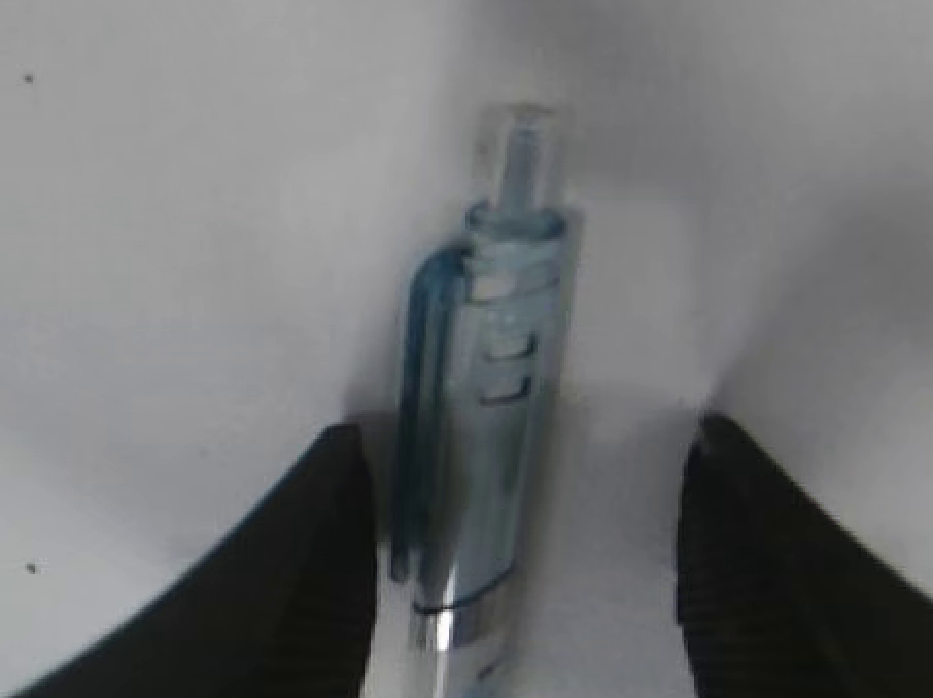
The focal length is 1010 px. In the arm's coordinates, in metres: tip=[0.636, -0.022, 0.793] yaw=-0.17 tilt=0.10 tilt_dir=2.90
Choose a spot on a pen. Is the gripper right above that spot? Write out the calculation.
Pen: at (487, 384)
Going straight down, the gripper lands at: (522, 450)
Gap right in the picture ≈ -0.003 m
Gap up in the picture ≈ 0.016 m
Picture right, in the arm's axes = (cos(yaw), sin(yaw)) = (cos(-0.17), sin(-0.17)) = (0.986, -0.169)
Picture up, in the arm's axes = (-sin(yaw), cos(yaw)) = (0.169, 0.986)
Move = gap right × picture right + gap up × picture up = -0.003 × (0.986, -0.169) + 0.016 × (0.169, 0.986) = (0.000, 0.016) m
New position = tip + move = (0.636, -0.022) + (0.000, 0.016) = (0.636, -0.006) m
Length of the move = √(0.000² + 0.016²) = 0.016 m
Lined up (within 0.02 m)? 0.016 < 0.02, so yes
